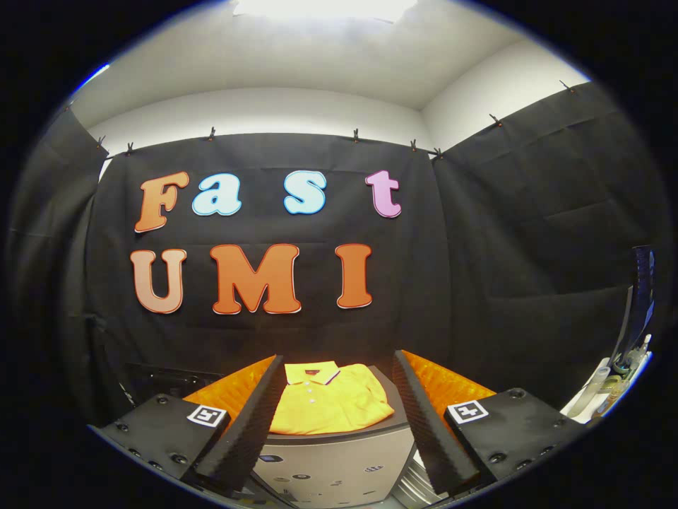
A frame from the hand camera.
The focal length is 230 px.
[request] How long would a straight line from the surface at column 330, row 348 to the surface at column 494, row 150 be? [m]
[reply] 1.458 meters
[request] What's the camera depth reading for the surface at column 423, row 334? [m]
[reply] 1.080 meters
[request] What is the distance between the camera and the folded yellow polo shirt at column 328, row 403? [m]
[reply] 0.383 meters
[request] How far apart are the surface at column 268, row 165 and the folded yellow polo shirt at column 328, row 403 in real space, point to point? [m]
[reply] 1.140 meters
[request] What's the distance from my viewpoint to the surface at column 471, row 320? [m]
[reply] 1.009 meters
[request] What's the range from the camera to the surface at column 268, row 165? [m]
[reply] 1.031 meters
